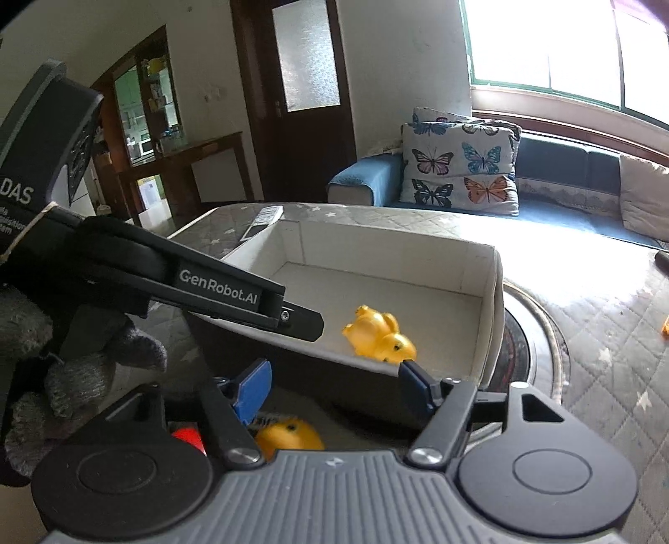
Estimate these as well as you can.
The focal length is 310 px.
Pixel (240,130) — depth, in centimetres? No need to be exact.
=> About 222 cm.
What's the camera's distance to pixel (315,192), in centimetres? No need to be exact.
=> Roughly 236 cm.
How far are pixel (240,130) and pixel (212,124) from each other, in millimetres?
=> Straight line: 314 mm.
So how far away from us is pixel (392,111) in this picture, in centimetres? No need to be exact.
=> Somewhere near 170 cm.
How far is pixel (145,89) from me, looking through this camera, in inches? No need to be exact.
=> About 94 in.
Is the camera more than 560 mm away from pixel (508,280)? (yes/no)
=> No.
